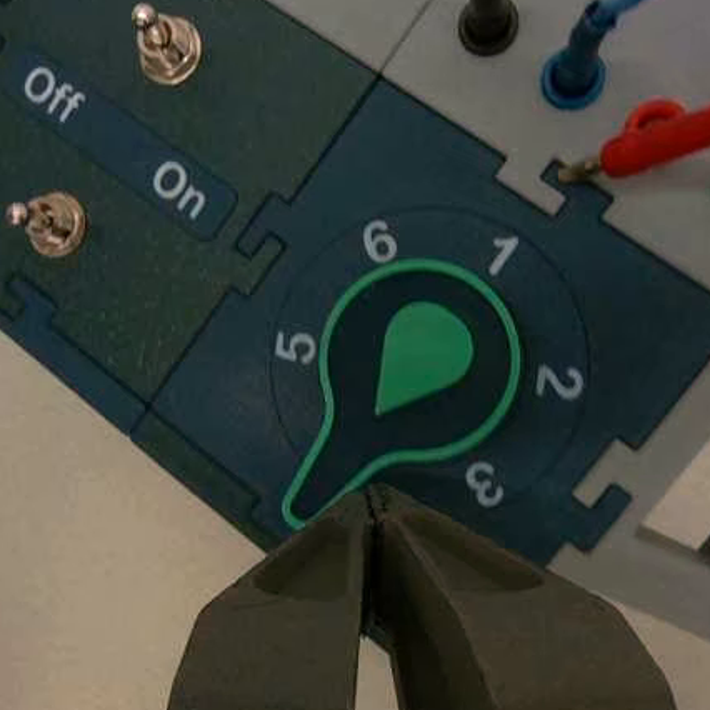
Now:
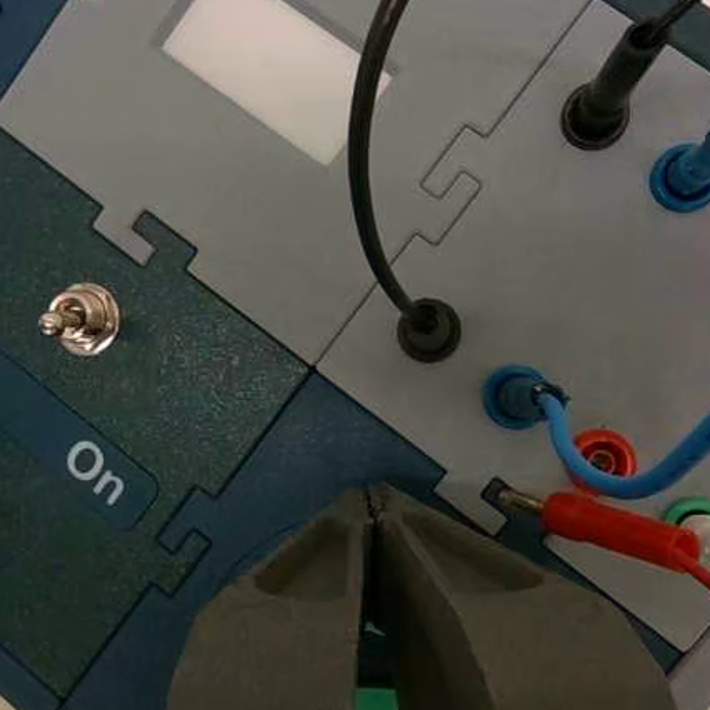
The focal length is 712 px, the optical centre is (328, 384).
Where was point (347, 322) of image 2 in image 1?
[411, 27]
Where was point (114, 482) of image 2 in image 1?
[196, 197]
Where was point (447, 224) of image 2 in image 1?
out of view
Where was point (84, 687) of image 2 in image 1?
[169, 391]
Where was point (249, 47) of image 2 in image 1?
out of view
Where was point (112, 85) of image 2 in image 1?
out of view
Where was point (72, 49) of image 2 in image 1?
out of view
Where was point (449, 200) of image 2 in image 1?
out of view
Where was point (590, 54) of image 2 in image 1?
out of view
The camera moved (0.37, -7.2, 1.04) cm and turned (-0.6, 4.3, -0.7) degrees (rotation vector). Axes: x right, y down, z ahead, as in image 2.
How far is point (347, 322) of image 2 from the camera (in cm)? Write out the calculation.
In image 1: (411, 27)
Lens distortion: small
Corrected for the turn = (411, 27) rotated by (0.6, -4.3, 0.7) degrees = (362, 21)
Parallax in y = 21 - 322 = -301 px
Pixels from centre = 21 - 384 = -363 px
Depth = (focal length * move down - pixels from centre * move ahead) / parallax = (712 * (-7.2) - (-363) * 1.04) / (-301) = (-5126.4 - (-377.52)) / (-301) = -4748.88 / (-301) = 15.8 cm
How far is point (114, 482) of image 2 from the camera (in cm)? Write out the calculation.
In image 1: (196, 197)
Lens distortion: small
Corrected for the turn = (196, 197) rotated by (0.6, -4.3, 0.7) degrees = (142, 184)
Parallax in y = 184 - 482 = -298 px
Pixels from centre = 184 - 384 = -200 px
Depth = (focal length * move down - pixels from centre * move ahead) / parallax = (712 * (-7.2) - (-200) * 1.04) / (-298) = (-5126.4 - (-208)) / (-298) = -4918.4 / (-298) = 16.5 cm
